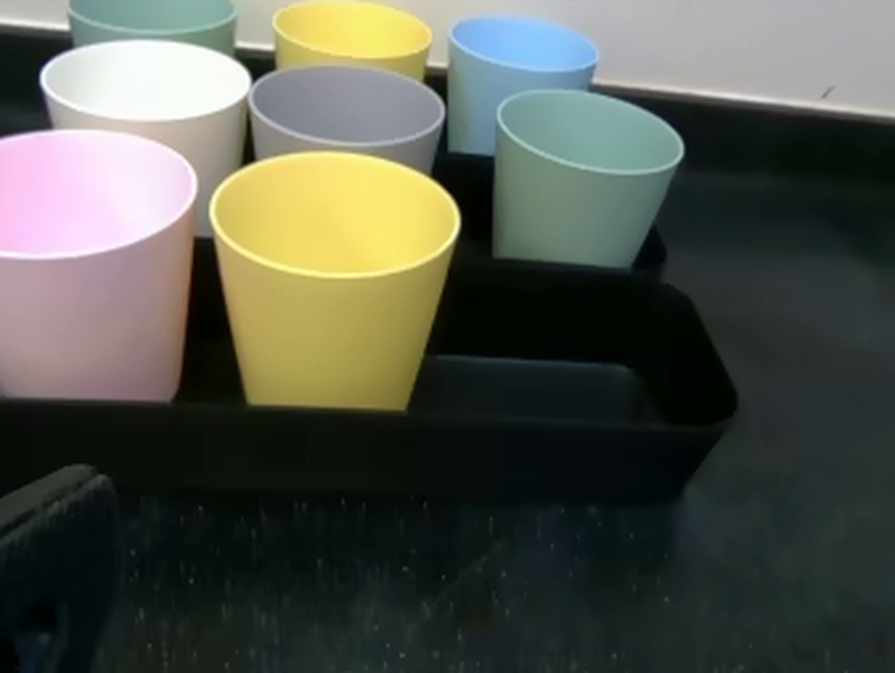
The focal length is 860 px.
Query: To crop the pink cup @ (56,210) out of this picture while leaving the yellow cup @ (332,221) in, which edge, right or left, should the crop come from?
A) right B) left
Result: B
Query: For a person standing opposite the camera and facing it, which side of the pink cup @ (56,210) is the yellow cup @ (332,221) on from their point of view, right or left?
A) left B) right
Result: A
